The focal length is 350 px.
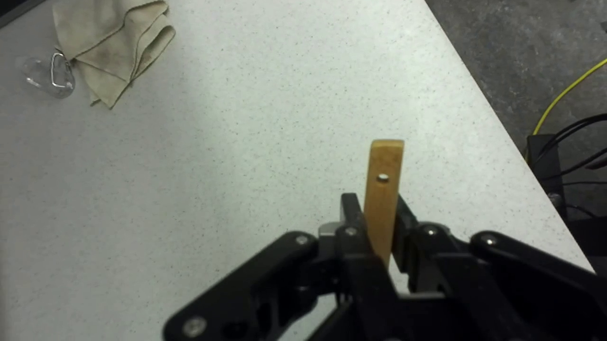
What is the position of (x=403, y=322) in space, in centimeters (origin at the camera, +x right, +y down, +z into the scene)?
(2.1, 3.3, 7.6)

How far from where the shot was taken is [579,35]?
107.6 centimetres

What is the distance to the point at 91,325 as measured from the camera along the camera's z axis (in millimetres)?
371

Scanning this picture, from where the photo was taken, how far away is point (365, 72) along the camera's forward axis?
0.35 meters

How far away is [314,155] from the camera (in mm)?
343

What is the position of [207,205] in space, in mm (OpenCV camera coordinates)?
(-102, 36, 363)

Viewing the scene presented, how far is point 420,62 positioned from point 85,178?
1.306ft

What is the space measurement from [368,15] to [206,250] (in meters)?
0.29

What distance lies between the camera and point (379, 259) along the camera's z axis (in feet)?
0.34

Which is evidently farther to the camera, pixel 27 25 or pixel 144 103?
pixel 27 25

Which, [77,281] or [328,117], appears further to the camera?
[77,281]

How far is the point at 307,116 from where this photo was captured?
1.162 feet

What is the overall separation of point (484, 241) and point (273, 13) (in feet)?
1.16

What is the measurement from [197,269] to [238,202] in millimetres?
79

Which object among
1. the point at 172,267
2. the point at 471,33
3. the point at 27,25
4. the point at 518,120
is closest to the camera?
the point at 172,267

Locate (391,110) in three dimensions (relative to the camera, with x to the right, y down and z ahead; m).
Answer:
(0.082, -0.058, 0.331)

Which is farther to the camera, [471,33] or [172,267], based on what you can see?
[471,33]

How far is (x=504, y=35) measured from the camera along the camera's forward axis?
44.83 inches

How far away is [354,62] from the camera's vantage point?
1.156 ft

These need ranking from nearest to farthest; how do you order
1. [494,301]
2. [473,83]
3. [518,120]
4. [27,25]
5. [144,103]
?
[494,301], [473,83], [144,103], [27,25], [518,120]

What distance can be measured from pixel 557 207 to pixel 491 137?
0.82m

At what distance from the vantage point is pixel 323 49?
14.39 inches

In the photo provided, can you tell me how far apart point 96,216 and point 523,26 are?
1301 mm
